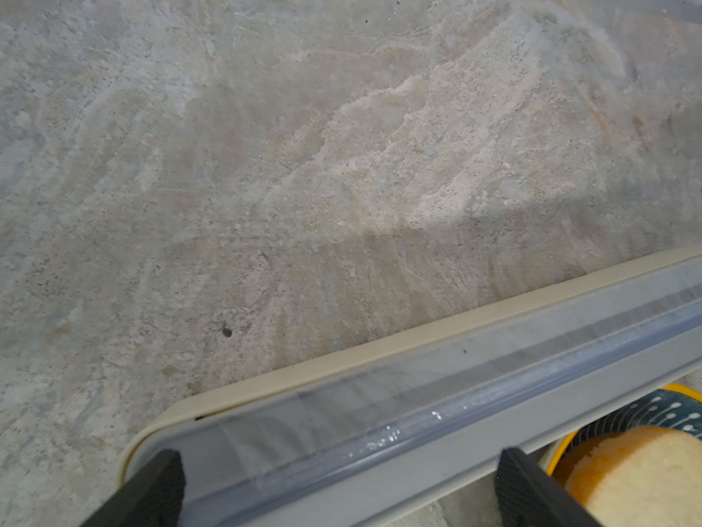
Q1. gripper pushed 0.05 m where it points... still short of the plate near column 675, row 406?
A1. yes

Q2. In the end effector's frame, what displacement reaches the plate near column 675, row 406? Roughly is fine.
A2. right: 19 cm; down: 8 cm; forward: 9 cm

